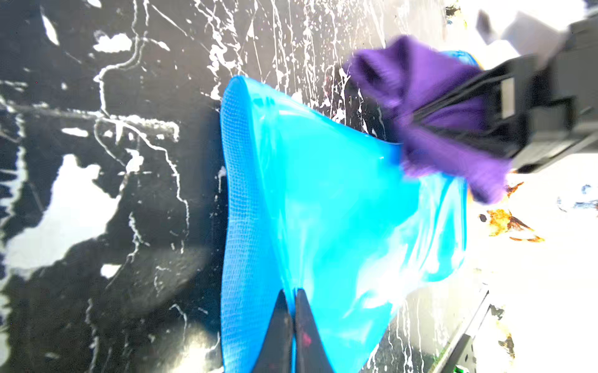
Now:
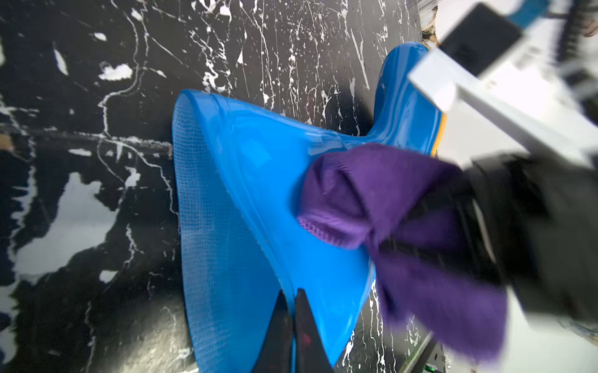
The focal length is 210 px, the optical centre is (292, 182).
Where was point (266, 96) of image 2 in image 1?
[280, 73]
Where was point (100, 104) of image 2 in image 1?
[96, 79]
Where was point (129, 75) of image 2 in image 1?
[128, 47]
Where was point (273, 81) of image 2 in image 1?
[287, 57]
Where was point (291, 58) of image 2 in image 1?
[306, 32]
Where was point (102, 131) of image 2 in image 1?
[99, 109]
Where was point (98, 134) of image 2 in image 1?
[94, 112]
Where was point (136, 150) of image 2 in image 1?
[138, 130]
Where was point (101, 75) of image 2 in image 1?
[96, 46]
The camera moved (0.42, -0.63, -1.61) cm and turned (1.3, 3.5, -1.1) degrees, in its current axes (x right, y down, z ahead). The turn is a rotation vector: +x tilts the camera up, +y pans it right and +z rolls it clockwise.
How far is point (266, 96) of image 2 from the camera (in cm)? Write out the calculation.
Same point in image 1: (280, 73)
Lens distortion: small, but non-square pixels can throw off triangulation
Estimated depth ≈ 17.5 cm
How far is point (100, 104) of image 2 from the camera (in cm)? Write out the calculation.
Same point in image 1: (96, 79)
Lens distortion: small
With the camera's turn undone = (96, 79) rotated by (-1.3, -3.5, 1.1) degrees = (75, 75)
Disparity in y = 75 − 104 = -29 px
Pixels from centre = 75 − 182 = -107 px
Depth = (focal length × move down − pixels from centre × move ahead) ÷ disparity = (210 × (-0.63) − (-107) × (-1.61)) ÷ (-29) = (-132.3 − 172.27) ÷ (-29) = -304.57 ÷ (-29) = 10.5 cm
